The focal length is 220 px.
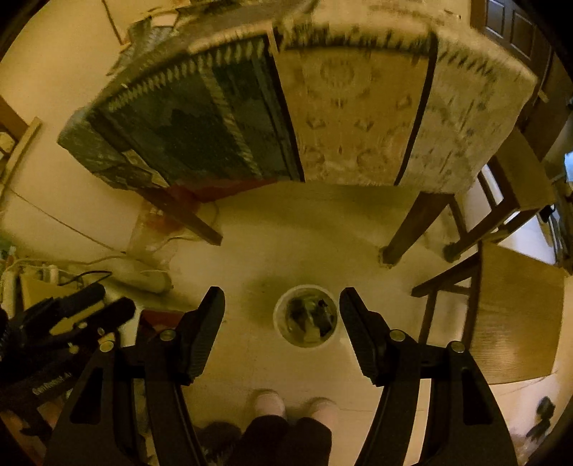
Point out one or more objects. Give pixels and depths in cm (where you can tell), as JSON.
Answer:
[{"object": "bin", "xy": [322, 319], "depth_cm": 64.1}, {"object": "power strip", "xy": [143, 276], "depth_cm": 72.2}, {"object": "wooden stool", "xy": [516, 312]}]

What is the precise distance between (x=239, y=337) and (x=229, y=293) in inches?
6.67

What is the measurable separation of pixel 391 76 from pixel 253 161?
20.0cm

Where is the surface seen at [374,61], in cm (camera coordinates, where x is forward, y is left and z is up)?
(11.8, -7.3, 13.6)

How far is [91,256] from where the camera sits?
692 mm

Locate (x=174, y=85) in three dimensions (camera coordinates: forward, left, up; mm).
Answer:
(166, 108, 154)

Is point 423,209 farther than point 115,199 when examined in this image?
No

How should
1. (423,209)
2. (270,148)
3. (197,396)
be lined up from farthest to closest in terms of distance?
1. (197,396)
2. (423,209)
3. (270,148)

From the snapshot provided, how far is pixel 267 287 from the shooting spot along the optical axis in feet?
2.536

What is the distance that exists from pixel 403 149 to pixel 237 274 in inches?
28.41

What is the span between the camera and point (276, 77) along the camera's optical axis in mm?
155

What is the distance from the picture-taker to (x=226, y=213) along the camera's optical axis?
3.027 ft

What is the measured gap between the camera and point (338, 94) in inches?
6.27

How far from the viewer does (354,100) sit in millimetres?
162

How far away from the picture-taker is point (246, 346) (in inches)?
27.99

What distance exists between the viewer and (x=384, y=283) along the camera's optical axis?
68.4 centimetres

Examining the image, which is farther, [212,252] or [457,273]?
[212,252]

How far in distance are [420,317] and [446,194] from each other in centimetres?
52.0
